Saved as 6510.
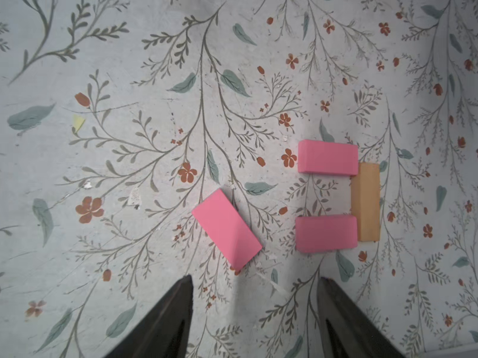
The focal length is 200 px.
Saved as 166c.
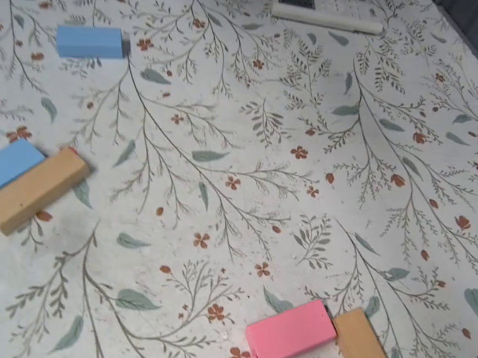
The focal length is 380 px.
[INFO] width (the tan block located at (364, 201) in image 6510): 3 centimetres
